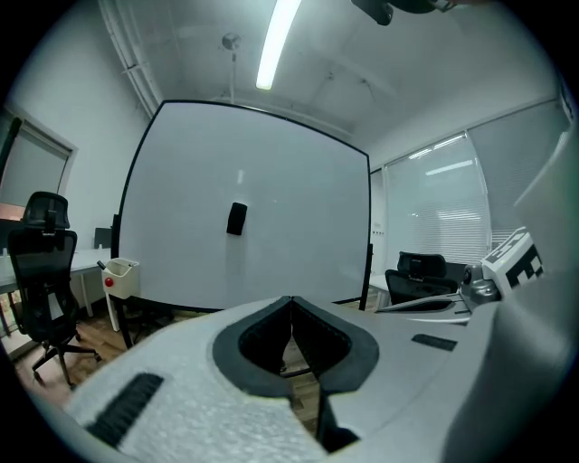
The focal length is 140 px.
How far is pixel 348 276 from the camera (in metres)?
0.648

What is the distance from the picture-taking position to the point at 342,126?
2374 mm

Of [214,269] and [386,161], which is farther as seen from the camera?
[386,161]

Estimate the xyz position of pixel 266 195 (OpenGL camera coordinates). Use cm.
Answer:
(-9.2, 13.6, -51.2)

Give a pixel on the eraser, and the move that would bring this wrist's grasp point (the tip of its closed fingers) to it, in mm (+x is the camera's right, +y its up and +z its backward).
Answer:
[236, 219], offset (-189, 93, -334)

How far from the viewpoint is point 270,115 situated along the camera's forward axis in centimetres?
52.3

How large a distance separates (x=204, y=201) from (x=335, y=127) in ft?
9.788

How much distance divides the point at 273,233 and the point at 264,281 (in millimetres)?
188

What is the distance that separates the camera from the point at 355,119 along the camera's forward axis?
2.123 meters

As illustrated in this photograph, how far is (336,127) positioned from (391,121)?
1090 millimetres

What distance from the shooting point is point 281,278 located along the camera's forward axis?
0.524 m

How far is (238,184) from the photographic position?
1.558ft

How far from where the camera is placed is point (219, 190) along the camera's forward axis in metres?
0.450

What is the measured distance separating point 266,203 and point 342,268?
468mm

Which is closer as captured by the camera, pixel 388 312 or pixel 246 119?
pixel 388 312

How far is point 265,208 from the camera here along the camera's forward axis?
51.0 centimetres

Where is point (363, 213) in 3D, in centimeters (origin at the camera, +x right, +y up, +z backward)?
(40.1, 9.5, -69.6)

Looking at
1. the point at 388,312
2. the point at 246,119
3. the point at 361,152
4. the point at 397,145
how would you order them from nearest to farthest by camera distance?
the point at 388,312
the point at 246,119
the point at 361,152
the point at 397,145
